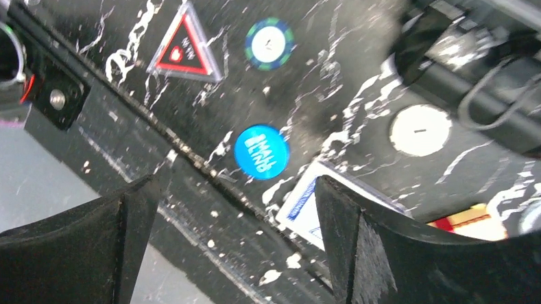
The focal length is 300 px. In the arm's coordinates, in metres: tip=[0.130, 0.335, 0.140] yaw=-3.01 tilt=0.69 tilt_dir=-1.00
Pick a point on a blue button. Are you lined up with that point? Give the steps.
Blue button: pixel (261, 147)
Going straight down, the gripper lands at: (286, 132)
Error right in the image: about -0.022 m
Error up in the image: about -0.014 m
Image right, in the arm's axes = (cos(yaw), sin(yaw)) = (cos(-3.01), sin(-3.01)) = (-0.991, -0.131)
Image up, in the arm's axes = (-sin(yaw), cos(yaw)) = (0.131, -0.991)
Move = error right * image right + error up * image up = -0.022 * (-0.991, -0.131) + (-0.014) * (0.131, -0.991) = (0.020, 0.017) m
New position = tip + move = (0.130, 0.335) + (0.020, 0.017) = (0.150, 0.352) m
Distance to move = sqrt(0.020^2 + 0.017^2) = 0.026 m
Lined up (within 0.02 m)? 0.026 >= 0.02, so no
